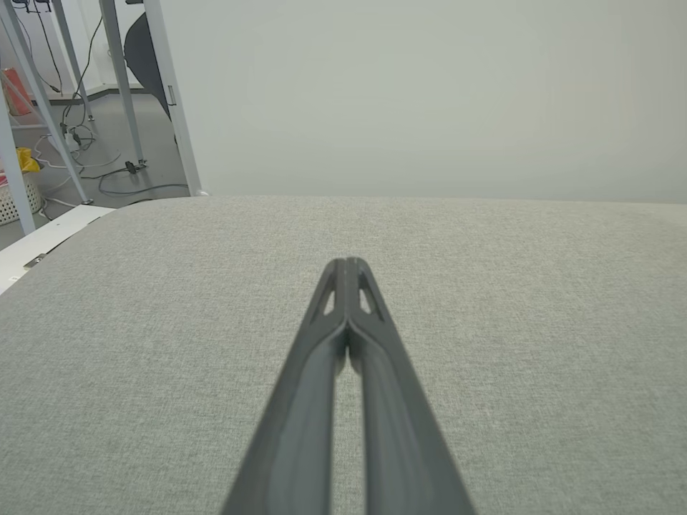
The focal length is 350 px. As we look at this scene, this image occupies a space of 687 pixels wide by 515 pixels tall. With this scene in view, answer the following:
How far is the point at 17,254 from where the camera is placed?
685 millimetres

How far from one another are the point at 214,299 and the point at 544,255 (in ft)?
1.044

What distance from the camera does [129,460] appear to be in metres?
0.199

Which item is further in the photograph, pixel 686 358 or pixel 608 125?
pixel 608 125

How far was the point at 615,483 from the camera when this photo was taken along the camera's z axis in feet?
0.629

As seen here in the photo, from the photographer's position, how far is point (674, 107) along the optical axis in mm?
575

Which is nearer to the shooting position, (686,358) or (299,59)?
(686,358)

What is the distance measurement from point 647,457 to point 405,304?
0.173 m

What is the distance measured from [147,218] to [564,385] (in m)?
0.463

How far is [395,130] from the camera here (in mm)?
635

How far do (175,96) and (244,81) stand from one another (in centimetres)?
14.2

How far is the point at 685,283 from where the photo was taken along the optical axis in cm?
31.8

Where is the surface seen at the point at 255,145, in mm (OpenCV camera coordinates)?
(-175, -223, 675)

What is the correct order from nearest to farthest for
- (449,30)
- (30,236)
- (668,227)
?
(668,227) → (449,30) → (30,236)

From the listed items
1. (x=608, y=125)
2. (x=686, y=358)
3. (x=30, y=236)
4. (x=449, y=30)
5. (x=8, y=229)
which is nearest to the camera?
(x=686, y=358)

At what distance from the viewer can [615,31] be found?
0.518 meters

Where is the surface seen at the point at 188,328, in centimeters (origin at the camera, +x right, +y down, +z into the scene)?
(-12.3, 5.6, 27.4)

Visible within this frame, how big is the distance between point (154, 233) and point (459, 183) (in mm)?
549

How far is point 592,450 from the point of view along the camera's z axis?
0.204 metres

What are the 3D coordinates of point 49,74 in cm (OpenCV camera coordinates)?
(-189.7, -118.4, 206.4)

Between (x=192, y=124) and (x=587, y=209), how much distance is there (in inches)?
26.74

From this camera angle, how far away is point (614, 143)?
619mm

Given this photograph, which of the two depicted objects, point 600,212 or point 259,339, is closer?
point 259,339
